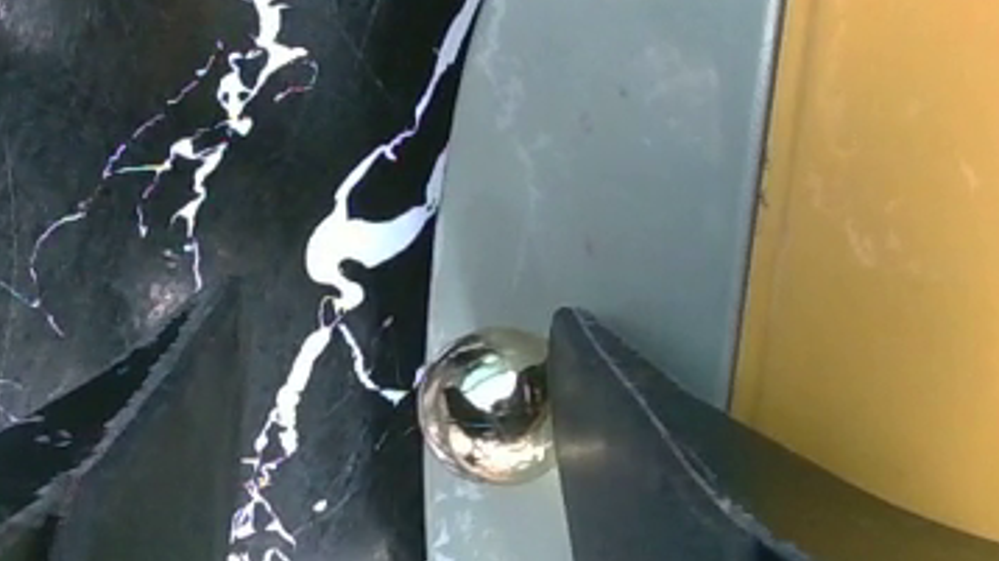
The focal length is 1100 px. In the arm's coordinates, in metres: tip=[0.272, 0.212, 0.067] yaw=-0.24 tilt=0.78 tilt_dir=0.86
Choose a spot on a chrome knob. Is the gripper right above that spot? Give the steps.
Chrome knob: pixel (484, 392)
Going straight down, the gripper lands at: (263, 245)
Error right in the image ≈ 0.011 m
Error up in the image ≈ -0.009 m
Image right, in the arm's axes = (cos(yaw), sin(yaw)) = (cos(-0.24), sin(-0.24)) = (0.971, -0.238)
Image up, in the arm's axes = (-sin(yaw), cos(yaw)) = (0.238, 0.971)
Move = error right × image right + error up × image up = 0.011 × (0.971, -0.238) + (-0.009) × (0.238, 0.971) = (0.009, -0.011) m
Target = tip + move = (0.272, 0.212) + (0.009, -0.011) = (0.281, 0.201) m
Distance to move = √(0.009² + (-0.011)²) = 0.014 m
Lined up (within 0.02 m)? 0.014 < 0.02, so yes
